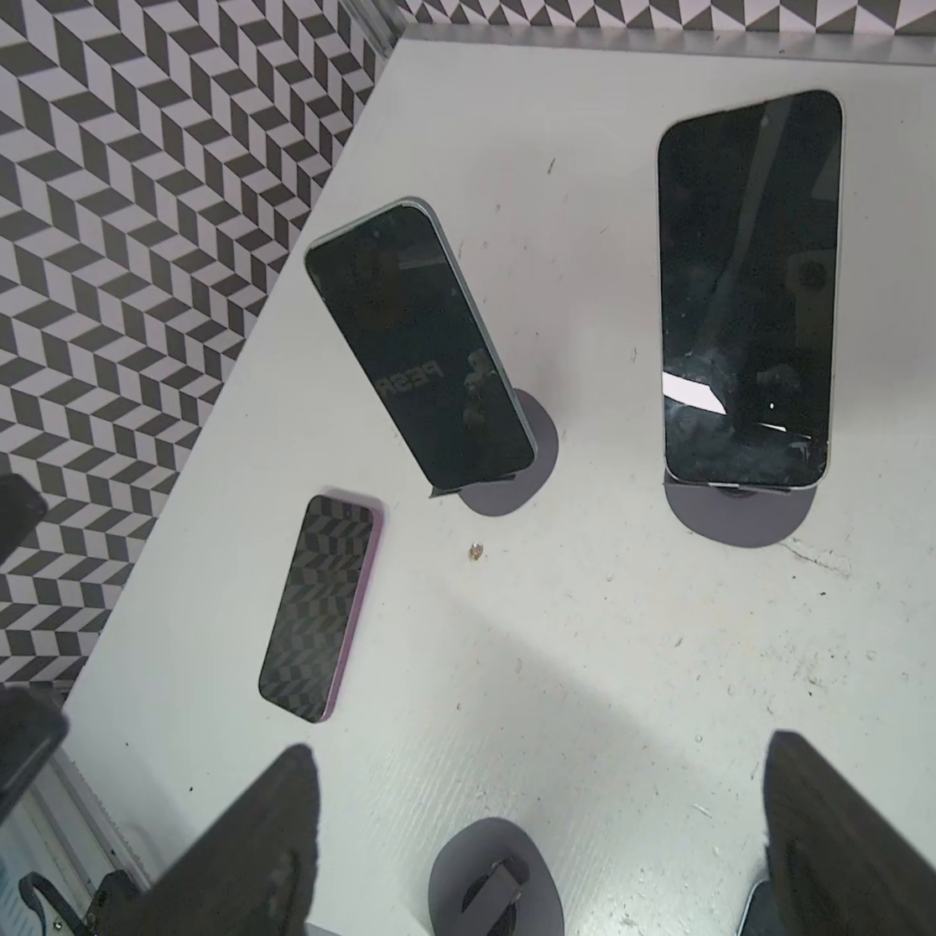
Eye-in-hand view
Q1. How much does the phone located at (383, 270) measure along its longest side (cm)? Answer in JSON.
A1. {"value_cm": 14.7}

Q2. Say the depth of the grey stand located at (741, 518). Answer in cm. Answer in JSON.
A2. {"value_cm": 31.9}

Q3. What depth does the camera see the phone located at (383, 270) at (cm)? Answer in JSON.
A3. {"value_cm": 26.8}

